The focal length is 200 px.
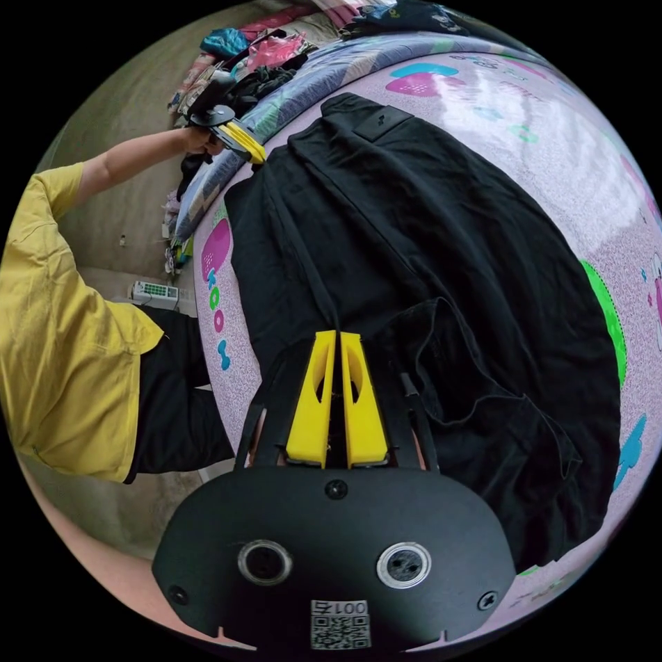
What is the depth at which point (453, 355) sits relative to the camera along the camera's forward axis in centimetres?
10.8

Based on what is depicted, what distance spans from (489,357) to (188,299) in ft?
8.659

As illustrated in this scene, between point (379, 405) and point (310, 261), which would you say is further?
point (310, 261)

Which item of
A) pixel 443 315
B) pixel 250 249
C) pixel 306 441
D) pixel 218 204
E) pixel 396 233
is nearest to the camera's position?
pixel 306 441

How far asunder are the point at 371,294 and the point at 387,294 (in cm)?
1.4

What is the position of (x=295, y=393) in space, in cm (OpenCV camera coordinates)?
(-1.5, 2.6, 7.8)

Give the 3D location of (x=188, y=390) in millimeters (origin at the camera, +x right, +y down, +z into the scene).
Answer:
(-319, 130, 358)

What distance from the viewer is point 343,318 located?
6.84 inches

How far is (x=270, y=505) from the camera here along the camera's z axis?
0.038 meters

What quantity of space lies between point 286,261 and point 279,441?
0.192m

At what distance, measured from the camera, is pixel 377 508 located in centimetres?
3.7

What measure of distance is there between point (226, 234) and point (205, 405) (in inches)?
14.27

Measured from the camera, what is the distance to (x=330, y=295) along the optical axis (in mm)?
183

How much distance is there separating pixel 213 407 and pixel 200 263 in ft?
1.122

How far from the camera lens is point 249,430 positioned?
64mm

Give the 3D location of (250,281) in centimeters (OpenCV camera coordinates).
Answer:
(-10.2, -6.3, 23.4)

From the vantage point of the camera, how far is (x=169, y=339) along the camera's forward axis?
0.368 metres

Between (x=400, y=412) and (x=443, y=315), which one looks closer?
(x=400, y=412)

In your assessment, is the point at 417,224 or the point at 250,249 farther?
the point at 250,249

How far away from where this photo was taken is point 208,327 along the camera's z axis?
33.4cm

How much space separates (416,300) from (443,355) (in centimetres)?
4.9

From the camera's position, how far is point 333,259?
0.616 ft

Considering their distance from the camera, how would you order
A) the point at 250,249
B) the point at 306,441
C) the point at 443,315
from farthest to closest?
the point at 250,249, the point at 443,315, the point at 306,441
